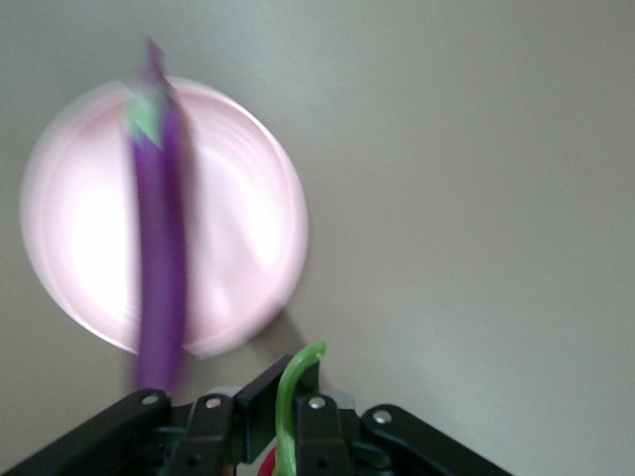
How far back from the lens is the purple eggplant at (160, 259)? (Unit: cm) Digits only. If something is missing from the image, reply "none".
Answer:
25.5
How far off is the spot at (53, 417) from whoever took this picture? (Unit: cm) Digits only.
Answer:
32.1
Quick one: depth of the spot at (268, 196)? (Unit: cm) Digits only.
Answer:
29.9
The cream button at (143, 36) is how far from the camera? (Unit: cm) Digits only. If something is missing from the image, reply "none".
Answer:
none
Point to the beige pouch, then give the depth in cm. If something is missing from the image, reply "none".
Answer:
none
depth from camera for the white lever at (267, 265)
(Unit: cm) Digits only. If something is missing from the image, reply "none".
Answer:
none
